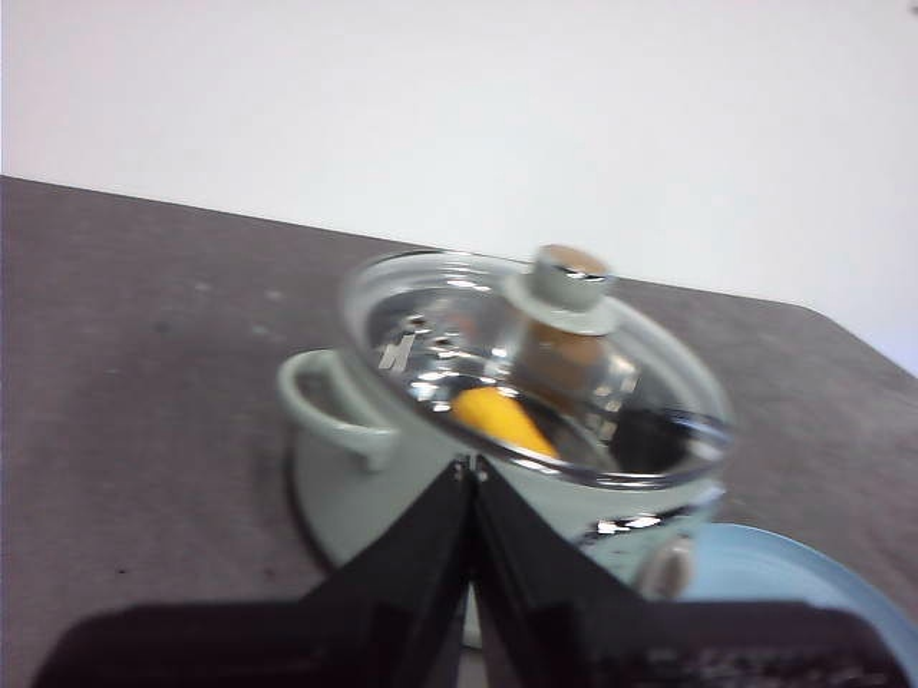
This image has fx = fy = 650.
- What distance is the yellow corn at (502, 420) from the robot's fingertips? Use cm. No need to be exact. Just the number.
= 27
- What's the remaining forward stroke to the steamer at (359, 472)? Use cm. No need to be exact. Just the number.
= 16
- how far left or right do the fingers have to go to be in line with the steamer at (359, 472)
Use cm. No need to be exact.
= left 5
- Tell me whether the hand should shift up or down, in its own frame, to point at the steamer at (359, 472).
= down
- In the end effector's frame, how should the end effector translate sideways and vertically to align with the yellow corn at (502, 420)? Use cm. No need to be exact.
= right 2, down 11
